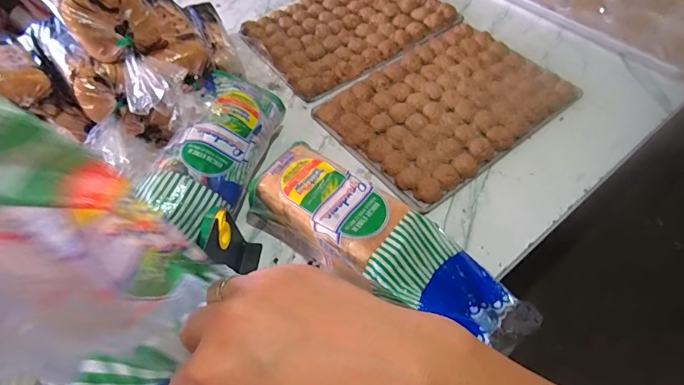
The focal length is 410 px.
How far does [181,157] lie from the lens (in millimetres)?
639

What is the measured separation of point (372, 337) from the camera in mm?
161

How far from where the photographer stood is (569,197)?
27.39 inches

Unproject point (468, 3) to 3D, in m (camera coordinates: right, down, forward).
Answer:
(0.319, -0.478, 1.044)

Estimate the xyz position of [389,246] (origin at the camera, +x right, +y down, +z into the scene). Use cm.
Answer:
(6.3, 7.1, 55.1)

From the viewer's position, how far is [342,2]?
1049mm

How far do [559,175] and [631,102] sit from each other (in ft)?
0.849

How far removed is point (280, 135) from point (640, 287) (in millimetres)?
856

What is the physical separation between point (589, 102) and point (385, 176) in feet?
1.491

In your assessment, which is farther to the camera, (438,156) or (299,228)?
(438,156)

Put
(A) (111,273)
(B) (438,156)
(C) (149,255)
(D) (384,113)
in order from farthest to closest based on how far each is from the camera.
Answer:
(D) (384,113) → (B) (438,156) → (C) (149,255) → (A) (111,273)

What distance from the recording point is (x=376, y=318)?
0.171 m

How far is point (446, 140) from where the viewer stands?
76.3 centimetres

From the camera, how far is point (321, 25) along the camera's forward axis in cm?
99.6

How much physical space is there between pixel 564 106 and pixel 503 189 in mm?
246

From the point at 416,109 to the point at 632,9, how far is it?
54.7cm

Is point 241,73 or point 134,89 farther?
point 241,73

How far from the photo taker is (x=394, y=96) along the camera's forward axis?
0.841 metres

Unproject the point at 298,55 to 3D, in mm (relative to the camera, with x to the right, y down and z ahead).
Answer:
(-97, -307, 928)

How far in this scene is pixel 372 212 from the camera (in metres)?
0.588

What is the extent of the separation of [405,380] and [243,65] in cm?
74.1

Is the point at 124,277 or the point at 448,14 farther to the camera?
the point at 448,14

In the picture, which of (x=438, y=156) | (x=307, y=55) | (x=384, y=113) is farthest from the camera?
(x=307, y=55)
